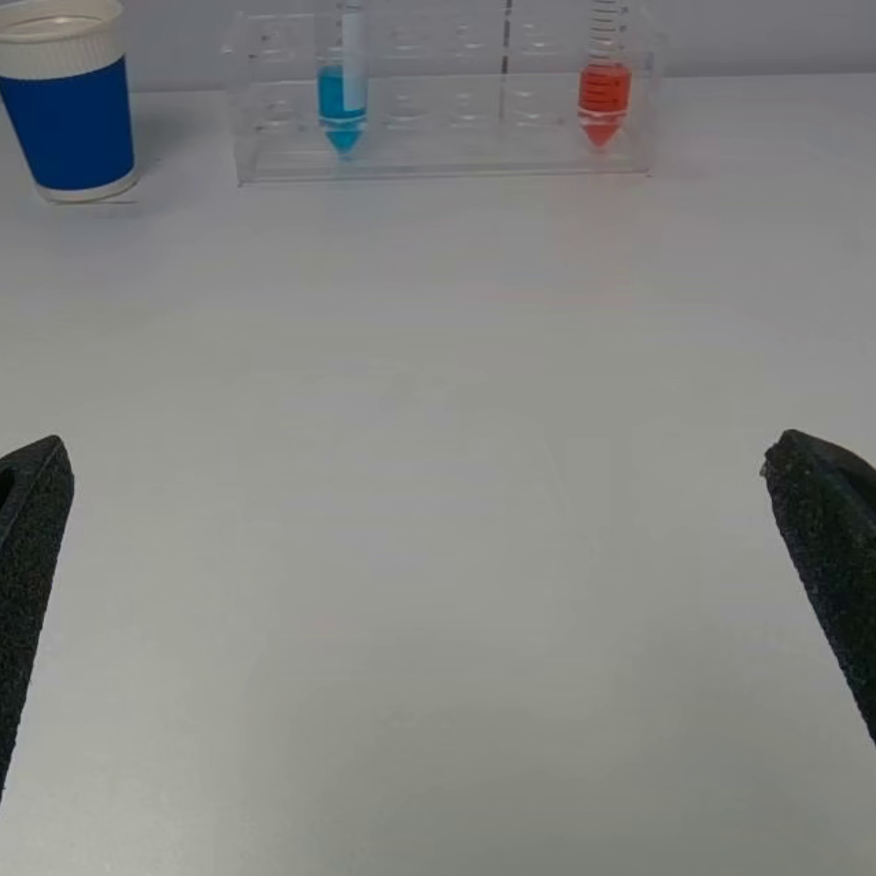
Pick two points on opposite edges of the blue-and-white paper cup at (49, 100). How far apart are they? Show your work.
Real size ≈ 6.4 cm
Edges: (4, 104), (127, 94)
Size in the image = sqrt((127 - 4)^2 + (104 - 94)^2) = 123 px
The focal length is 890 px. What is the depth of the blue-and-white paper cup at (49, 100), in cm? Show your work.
Depth = focal length * real size / size in the image = 890 * 6.4 / 123 = 46.3 cm
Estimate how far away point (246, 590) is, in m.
0.28
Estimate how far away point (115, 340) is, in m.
0.39
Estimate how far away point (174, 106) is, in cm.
61.9
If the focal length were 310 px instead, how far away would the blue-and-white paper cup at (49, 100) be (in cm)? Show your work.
Depth = focal length * real size / size in the image = 310 * 6.4 / 123 = 16.1 cm
